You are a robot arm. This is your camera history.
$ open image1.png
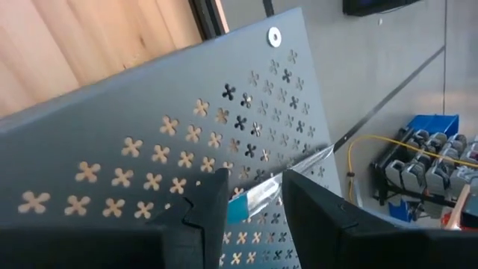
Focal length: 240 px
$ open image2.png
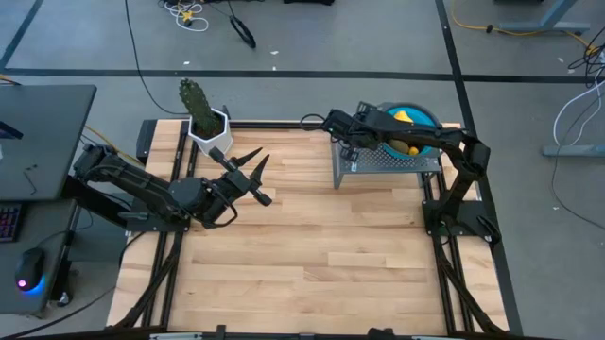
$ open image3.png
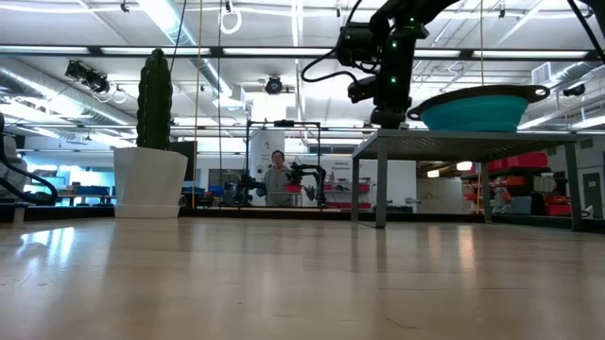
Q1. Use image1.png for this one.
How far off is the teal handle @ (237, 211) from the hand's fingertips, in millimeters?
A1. 22

